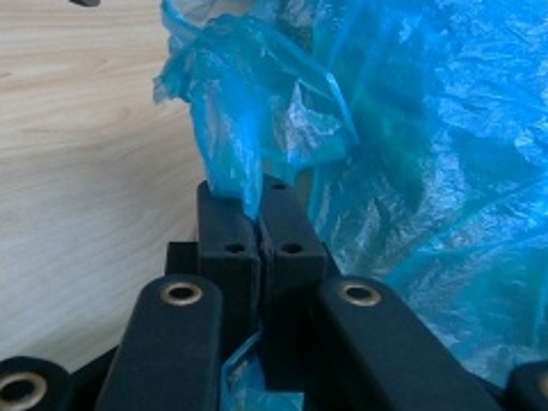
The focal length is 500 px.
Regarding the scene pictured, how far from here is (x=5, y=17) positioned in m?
0.384

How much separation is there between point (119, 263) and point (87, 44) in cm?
23.6

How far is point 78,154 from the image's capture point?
1.085 ft

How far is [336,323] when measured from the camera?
7.1 centimetres

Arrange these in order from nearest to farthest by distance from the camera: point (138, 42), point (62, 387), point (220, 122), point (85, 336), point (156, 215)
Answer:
point (62, 387)
point (220, 122)
point (85, 336)
point (156, 215)
point (138, 42)

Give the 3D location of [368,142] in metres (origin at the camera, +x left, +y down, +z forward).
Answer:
(-0.031, -0.021, 0.175)

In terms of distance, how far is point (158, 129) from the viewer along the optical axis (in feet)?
1.311

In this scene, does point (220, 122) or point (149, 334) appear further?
point (220, 122)

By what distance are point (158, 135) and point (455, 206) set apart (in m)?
0.280

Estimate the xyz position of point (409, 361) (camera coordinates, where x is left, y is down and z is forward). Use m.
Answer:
(-0.016, 0.019, 0.064)

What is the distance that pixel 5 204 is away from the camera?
10.68 inches

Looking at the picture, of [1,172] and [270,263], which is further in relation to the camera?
[1,172]

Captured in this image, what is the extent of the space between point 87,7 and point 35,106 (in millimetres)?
178

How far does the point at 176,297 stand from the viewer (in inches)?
2.94

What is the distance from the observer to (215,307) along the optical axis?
0.071 meters

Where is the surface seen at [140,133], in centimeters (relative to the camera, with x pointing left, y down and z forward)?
(10.6, -5.7, 38.2)

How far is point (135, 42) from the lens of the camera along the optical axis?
1.538 ft

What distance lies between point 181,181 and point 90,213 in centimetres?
8.7

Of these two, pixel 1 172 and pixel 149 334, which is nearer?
pixel 149 334

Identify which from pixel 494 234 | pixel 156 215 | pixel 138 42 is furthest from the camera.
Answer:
pixel 138 42

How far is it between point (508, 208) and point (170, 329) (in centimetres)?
13.1

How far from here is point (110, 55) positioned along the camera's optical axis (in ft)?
1.412

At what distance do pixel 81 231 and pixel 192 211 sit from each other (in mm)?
91
